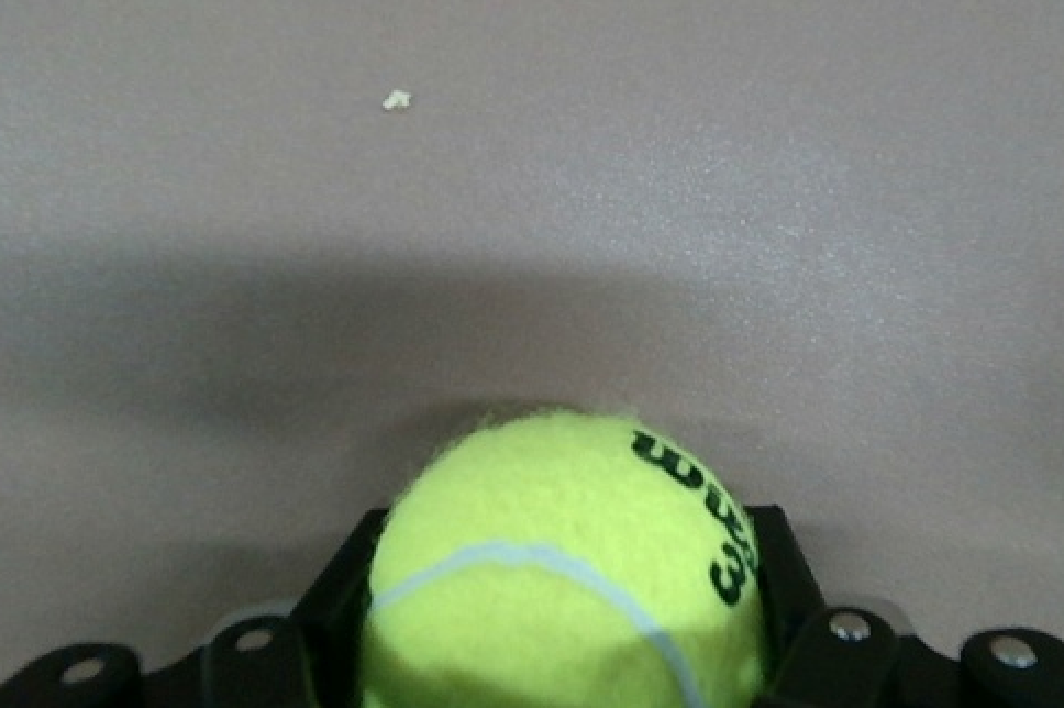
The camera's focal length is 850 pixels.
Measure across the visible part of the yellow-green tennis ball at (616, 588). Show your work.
Physical span ≈ 5.7 cm
Edges: (370, 588), (757, 588)
Span in the image = 757 - 370 = 387 px
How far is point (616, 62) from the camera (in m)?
0.17
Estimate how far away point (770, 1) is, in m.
0.18
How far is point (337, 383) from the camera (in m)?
0.17
